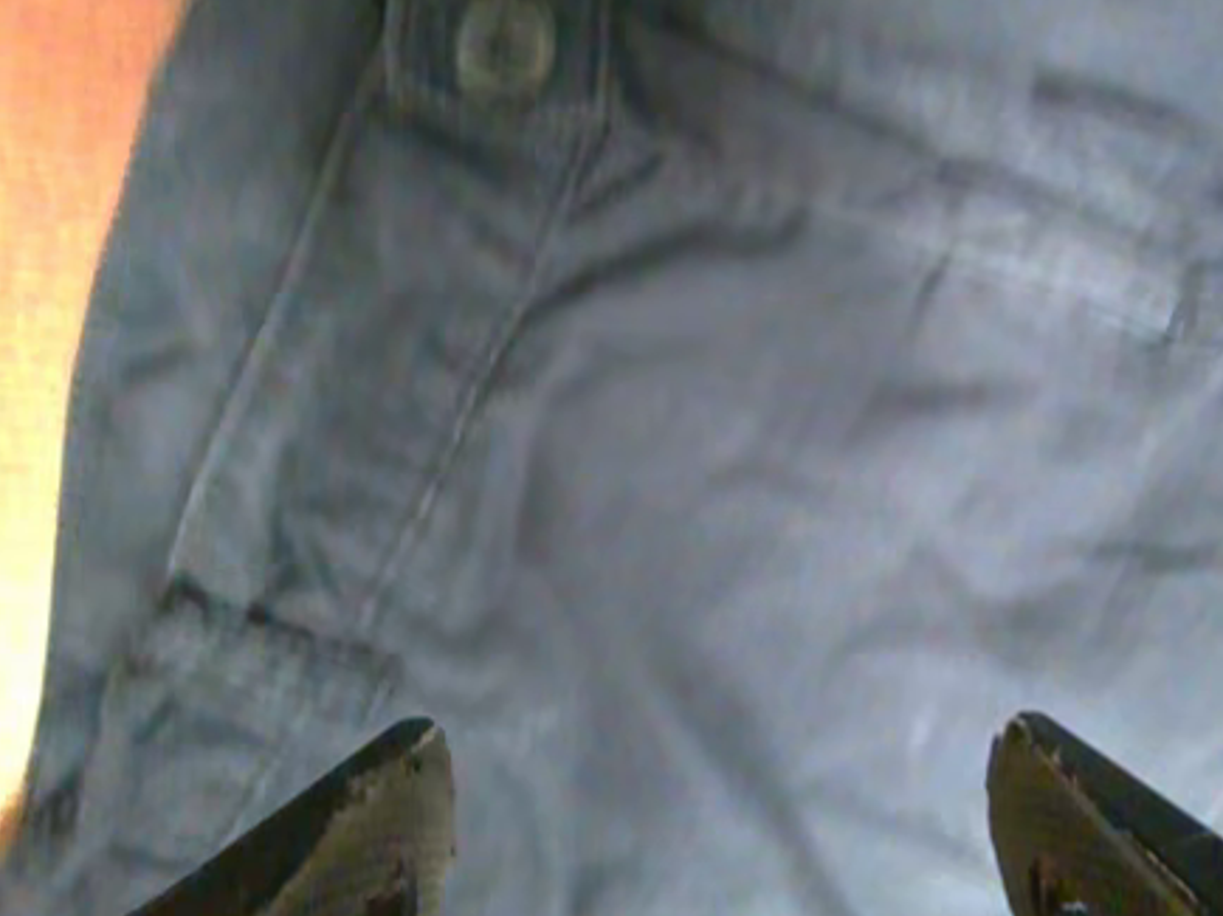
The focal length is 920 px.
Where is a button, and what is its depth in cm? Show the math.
Location: (505, 29)
Edges: (457, 47), (553, 47)
Size in the image = 553 - 457 = 96 px
Actual size ≈ 1.7 cm
Depth = focal length × actual size / size in the image = 920 × 1.7 / 96 = 16.3 cm
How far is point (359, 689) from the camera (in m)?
0.181
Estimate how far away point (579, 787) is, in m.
0.198
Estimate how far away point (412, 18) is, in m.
0.162
